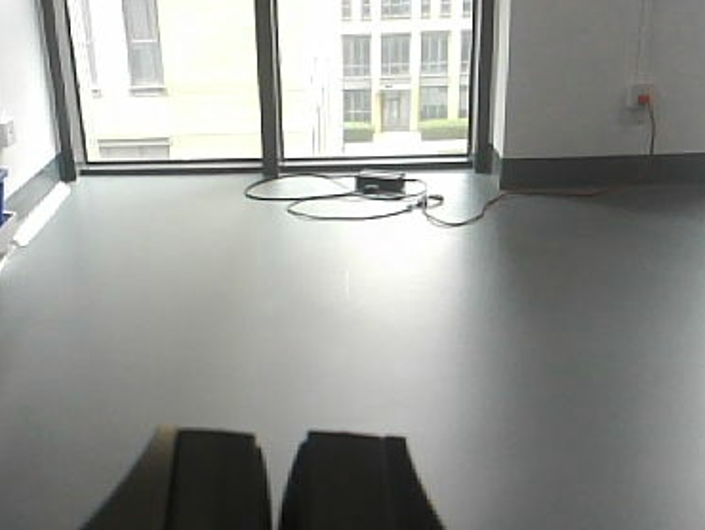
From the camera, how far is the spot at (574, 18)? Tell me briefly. Close to 3.4 m.
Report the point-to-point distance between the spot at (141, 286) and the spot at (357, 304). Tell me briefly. Around 0.7 m.
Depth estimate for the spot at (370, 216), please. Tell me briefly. That's 3.3 m.
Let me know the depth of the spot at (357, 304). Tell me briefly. Depth: 2.6 m.
